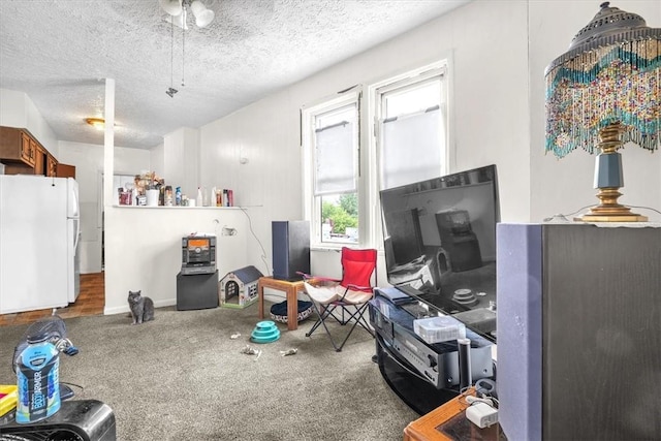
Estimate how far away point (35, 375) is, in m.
1.173
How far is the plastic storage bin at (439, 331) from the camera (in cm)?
156.4
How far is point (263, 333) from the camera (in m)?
2.848
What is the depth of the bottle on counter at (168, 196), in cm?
421.9
